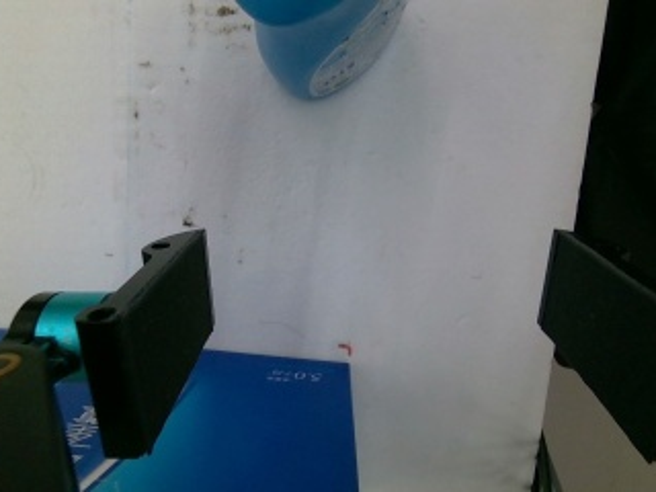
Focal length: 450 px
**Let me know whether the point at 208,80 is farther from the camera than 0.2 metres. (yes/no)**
Yes.

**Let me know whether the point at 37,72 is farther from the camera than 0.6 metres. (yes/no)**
No.

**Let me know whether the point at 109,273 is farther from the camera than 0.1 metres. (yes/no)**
Yes.

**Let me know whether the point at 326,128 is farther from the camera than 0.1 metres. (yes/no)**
Yes.

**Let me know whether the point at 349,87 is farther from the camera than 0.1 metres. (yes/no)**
Yes.

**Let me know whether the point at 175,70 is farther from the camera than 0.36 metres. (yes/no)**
No.

